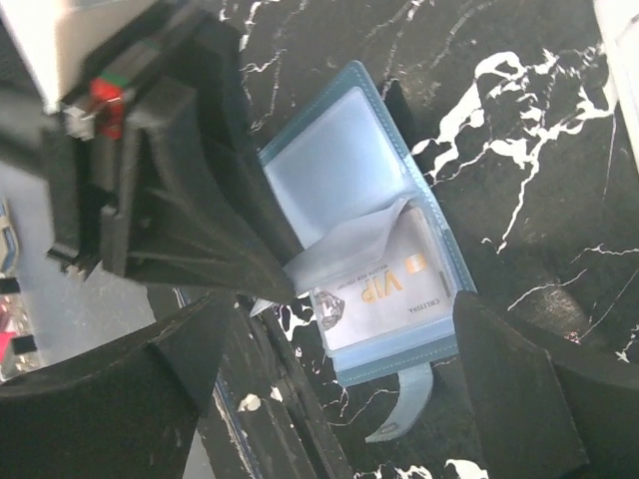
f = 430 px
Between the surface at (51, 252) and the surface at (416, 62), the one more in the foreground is the surface at (51, 252).
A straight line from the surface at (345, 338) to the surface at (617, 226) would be 14.4 cm long.
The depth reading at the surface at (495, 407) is 10.6 cm.
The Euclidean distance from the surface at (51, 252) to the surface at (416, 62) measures 18.9 cm.
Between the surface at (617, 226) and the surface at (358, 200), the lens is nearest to the surface at (617, 226).
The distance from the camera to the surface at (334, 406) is 27.4 cm.
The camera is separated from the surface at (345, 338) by 24.3 cm.
